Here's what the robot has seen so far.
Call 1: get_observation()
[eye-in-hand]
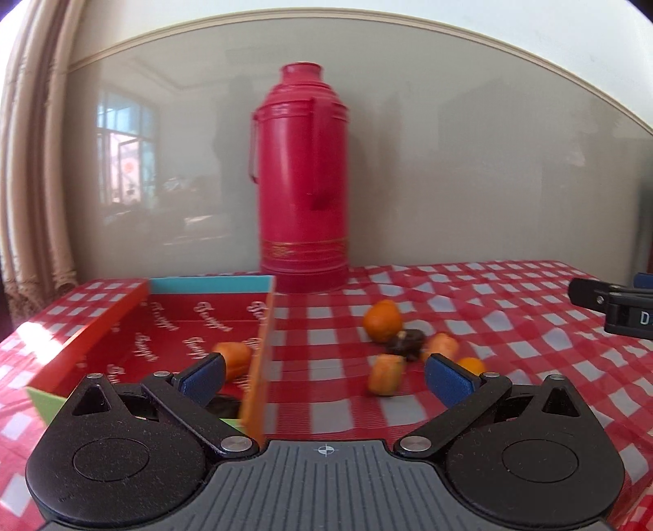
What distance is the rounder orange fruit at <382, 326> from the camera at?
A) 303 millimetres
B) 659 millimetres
A) 303 millimetres
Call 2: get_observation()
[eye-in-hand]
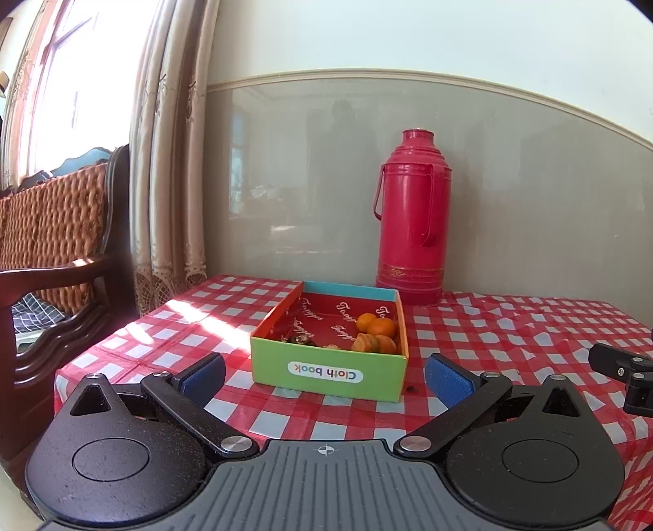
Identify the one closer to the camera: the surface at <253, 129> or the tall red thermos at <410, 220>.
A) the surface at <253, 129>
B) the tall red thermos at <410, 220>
B) the tall red thermos at <410, 220>
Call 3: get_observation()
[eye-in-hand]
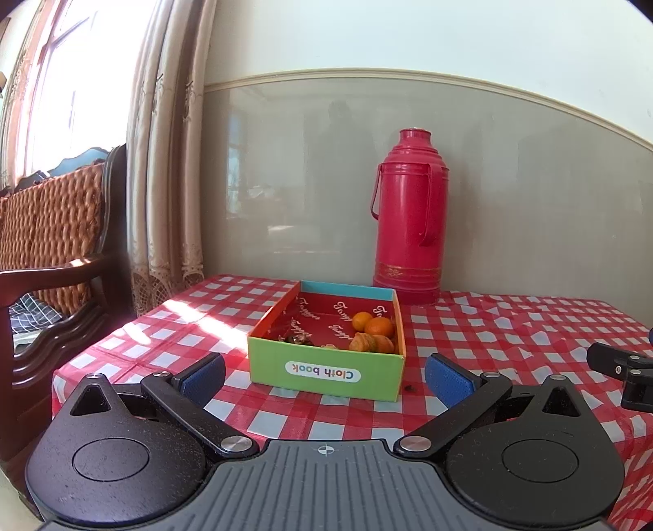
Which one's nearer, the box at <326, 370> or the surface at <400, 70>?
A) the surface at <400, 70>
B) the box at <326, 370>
B) the box at <326, 370>
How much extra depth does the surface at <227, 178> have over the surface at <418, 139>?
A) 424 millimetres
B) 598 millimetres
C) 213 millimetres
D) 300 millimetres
C) 213 millimetres
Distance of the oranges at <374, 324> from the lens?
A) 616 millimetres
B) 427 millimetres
B) 427 millimetres
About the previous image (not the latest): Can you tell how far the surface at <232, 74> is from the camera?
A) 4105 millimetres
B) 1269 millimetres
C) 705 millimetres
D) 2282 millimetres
C) 705 millimetres
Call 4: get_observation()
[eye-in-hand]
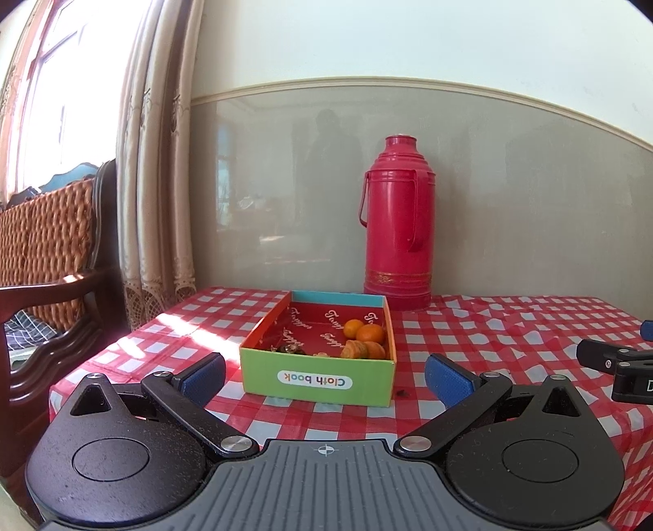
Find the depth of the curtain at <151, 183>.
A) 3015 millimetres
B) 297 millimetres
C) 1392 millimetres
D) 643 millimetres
D) 643 millimetres
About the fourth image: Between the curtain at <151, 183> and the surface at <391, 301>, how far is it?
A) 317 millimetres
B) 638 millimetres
B) 638 millimetres
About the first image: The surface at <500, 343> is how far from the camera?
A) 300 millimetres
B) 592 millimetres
A) 300 millimetres
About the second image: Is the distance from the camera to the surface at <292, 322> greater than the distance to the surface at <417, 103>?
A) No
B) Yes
A) No
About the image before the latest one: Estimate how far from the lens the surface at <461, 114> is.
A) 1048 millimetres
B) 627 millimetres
B) 627 millimetres
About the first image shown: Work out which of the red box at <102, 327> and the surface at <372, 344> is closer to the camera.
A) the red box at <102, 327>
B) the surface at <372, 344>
A) the red box at <102, 327>
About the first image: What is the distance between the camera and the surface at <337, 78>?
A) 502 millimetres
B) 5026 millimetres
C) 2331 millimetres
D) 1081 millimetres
A) 502 millimetres
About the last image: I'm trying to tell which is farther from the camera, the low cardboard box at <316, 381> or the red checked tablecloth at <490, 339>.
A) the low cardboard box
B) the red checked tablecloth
B) the red checked tablecloth
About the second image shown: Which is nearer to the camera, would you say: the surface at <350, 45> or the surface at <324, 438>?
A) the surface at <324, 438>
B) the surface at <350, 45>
A) the surface at <324, 438>
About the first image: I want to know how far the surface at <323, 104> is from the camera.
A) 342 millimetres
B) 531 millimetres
A) 342 millimetres
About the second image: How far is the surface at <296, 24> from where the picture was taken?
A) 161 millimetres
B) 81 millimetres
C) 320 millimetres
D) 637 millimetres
D) 637 millimetres
